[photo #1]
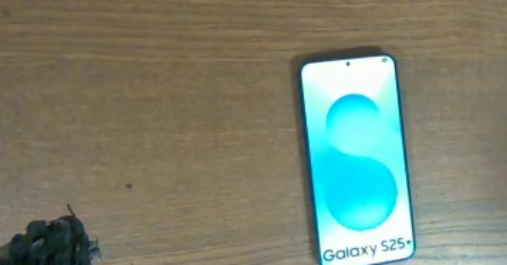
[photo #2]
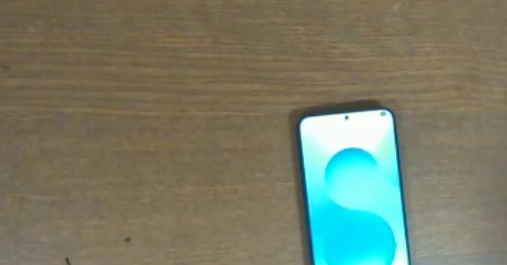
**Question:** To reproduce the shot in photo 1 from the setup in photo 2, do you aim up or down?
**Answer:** down

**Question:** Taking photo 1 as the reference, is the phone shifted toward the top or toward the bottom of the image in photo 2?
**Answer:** toward the bottom

